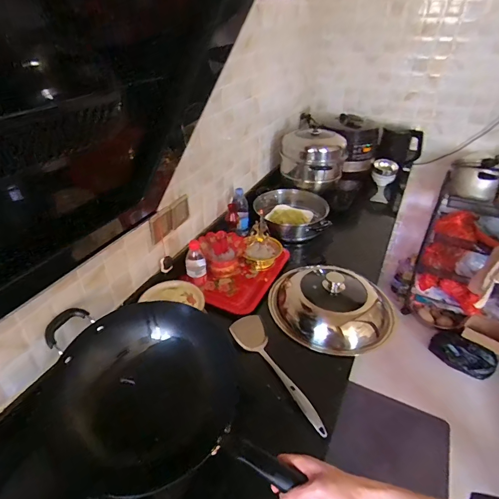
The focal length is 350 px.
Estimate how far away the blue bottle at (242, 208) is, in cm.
137.8
